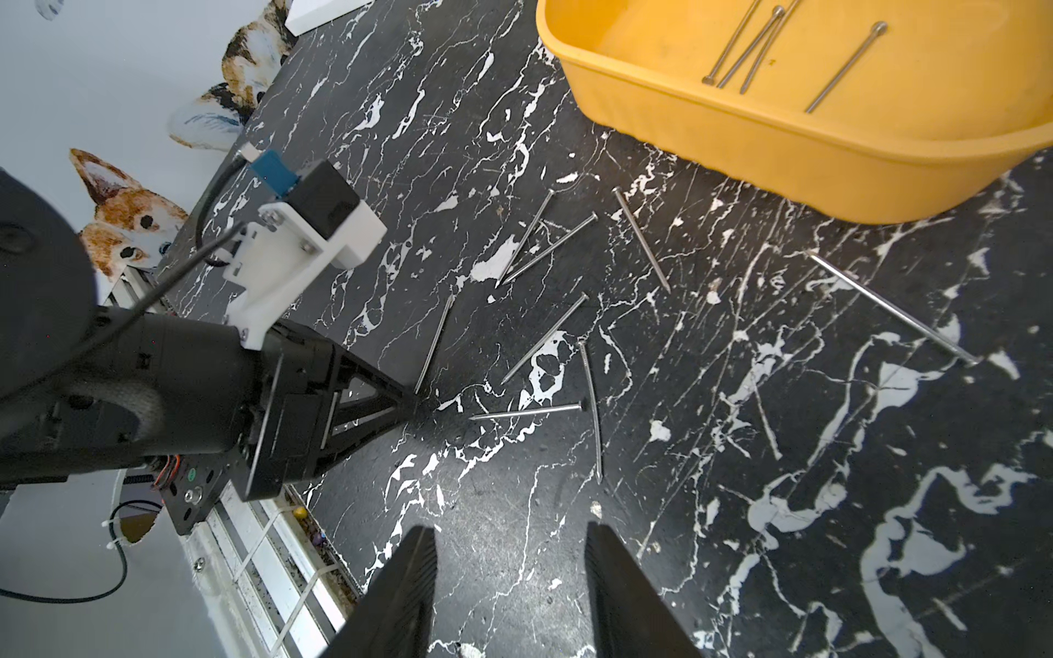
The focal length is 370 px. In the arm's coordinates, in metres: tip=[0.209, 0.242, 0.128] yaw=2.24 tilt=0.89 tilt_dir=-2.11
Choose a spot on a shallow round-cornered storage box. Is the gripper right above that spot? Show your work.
Shallow round-cornered storage box: pixel (938, 111)
Spot straight below the gripper: (600, 511)
Offset right in the picture ≈ 0.178 m
Offset up in the picture ≈ 0.173 m
Picture right, in the arm's axes = (cos(yaw), sin(yaw)) = (cos(2.24), sin(2.24)) = (-0.620, 0.784)
Picture up, in the arm's axes = (-sin(yaw), cos(yaw)) = (-0.784, -0.620)
Move = offset right × picture right + offset up × picture up = 0.178 × (-0.620, 0.784) + 0.173 × (-0.784, -0.620) = (-0.246, 0.032) m
Target = tip + move = (0.209, 0.242) + (-0.246, 0.032) = (-0.037, 0.274) m
Length of the move = √((-0.246)² + 0.032²) = 0.248 m
Lined up (within 0.02 m)? 0.248 ≥ 0.02, so no
